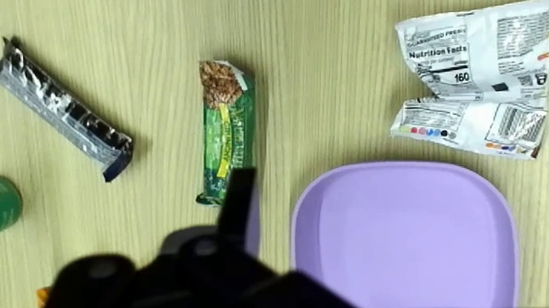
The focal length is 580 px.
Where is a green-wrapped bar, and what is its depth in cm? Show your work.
Pixel: (229, 132)
Edge pixels: (203, 132), (253, 133)
Apparent span = sqrt((253 - 203)^2 + (133 - 132)^2) = 50 px
Real span: about 4.3 cm
Depth = focal length * real span / apparent span = 580 * 4.3 / 50 = 49.9 cm
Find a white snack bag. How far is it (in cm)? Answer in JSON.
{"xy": [483, 81], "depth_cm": 43.3}
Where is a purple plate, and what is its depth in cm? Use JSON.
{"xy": [405, 240], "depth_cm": 50.3}
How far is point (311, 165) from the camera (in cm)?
50.7
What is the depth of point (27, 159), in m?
0.565
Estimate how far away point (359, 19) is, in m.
0.470
